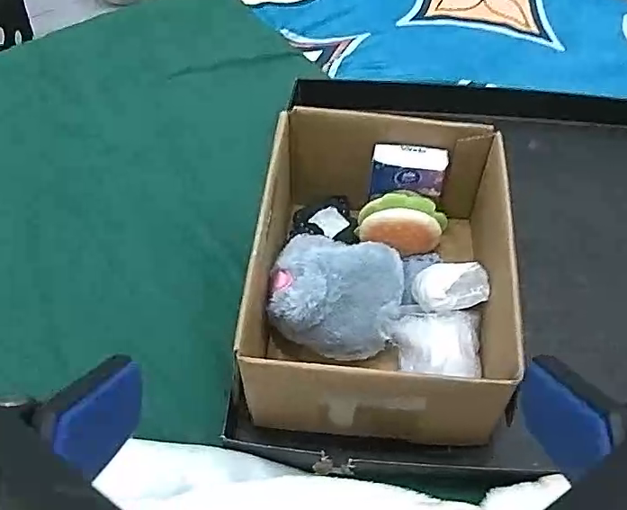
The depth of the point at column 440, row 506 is 12 inches.
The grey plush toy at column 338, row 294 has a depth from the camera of 15 inches.
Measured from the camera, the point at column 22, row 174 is 22 inches away.
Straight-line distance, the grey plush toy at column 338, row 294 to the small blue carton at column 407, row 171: 4 inches.
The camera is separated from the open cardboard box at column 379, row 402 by 14 inches.
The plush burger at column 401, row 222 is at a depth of 17 inches.
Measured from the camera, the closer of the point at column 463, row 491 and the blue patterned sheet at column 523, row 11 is the point at column 463, row 491.
